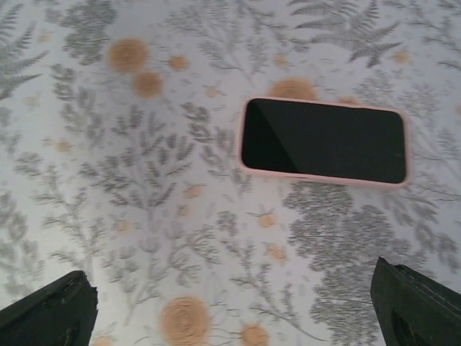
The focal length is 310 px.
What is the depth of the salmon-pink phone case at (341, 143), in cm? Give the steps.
Actual span ~ 15.4 cm
Edge pixels: (237, 133), (410, 151)
Apparent span = sqrt((410 - 237)**2 + (151 - 133)**2) = 174 px
Distance from the camera = focal length * actual span / apparent span = 310 * 15.4 / 174 = 27.4 cm
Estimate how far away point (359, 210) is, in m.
0.27
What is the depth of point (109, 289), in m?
0.25
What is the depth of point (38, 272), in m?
0.26
